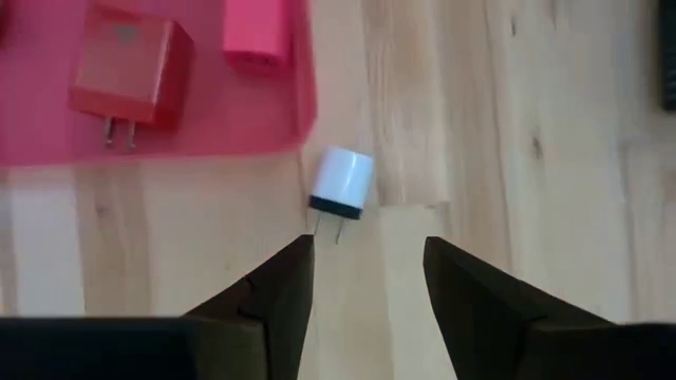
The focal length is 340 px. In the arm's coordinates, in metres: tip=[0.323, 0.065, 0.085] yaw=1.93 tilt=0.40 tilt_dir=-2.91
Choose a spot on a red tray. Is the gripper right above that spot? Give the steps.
Red tray: pixel (249, 115)
Spot straight below the gripper: (347, 227)
Gap right in the image ≈ -0.059 m
Gap up in the image ≈ 0.067 m
Image right, in the arm's axes = (cos(yaw), sin(yaw)) = (cos(1.93), sin(1.93)) = (-0.352, 0.936)
Image up, in the arm's axes = (-sin(yaw), cos(yaw)) = (-0.936, -0.352)
Move = gap right × image right + gap up × image up = -0.059 × (-0.352, 0.936) + 0.067 × (-0.936, -0.352) = (-0.042, -0.079) m
Goal = tip + move = (0.323, 0.065) + (-0.042, -0.079) = (0.281, -0.014) m
Length of the move = √((-0.042)² + (-0.079)²) = 0.089 m
Lined up (within 0.02 m)? 0.089 ≥ 0.02, so no
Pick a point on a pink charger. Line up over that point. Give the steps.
Pink charger: pixel (257, 25)
Spot straight below the gripper: (347, 227)
Gap right in the image ≈ -0.049 m
Gap up in the image ≈ 0.105 m
Image right, in the arm's axes = (cos(yaw), sin(yaw)) = (cos(1.93), sin(1.93)) = (-0.352, 0.936)
Image up, in the arm's axes = (-sin(yaw), cos(yaw)) = (-0.936, -0.352)
Move = gap right × image right + gap up × image up = -0.049 × (-0.352, 0.936) + 0.105 × (-0.936, -0.352) = (-0.081, -0.083) m
Goal = tip + move = (0.323, 0.065) + (-0.081, -0.083) = (0.242, -0.018) m
Length of the move = √((-0.081)² + (-0.083)²) = 0.116 m
Already lined up (within 0.02 m)? 0.116 ≥ 0.02, so no
